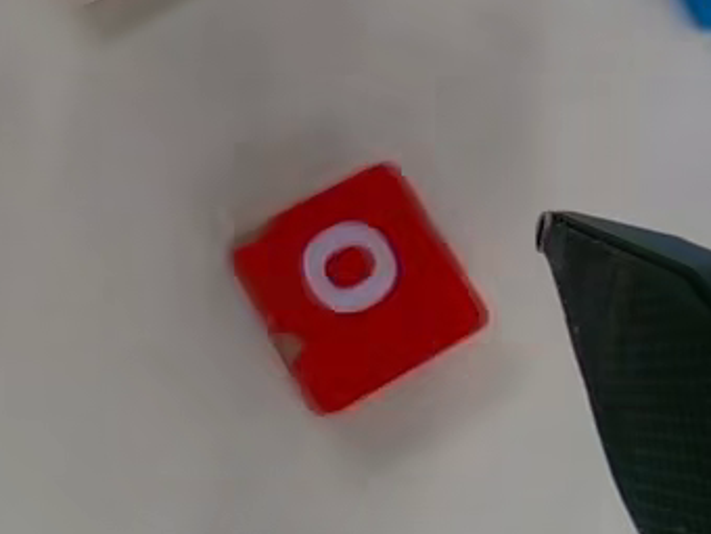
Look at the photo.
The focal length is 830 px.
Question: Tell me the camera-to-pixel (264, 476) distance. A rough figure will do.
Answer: 15 centimetres

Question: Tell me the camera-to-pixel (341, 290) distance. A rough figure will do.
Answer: 15 centimetres

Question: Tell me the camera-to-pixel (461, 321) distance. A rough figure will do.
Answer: 15 centimetres

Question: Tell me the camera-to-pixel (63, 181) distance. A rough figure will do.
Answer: 16 centimetres

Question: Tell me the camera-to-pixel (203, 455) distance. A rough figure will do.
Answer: 15 centimetres

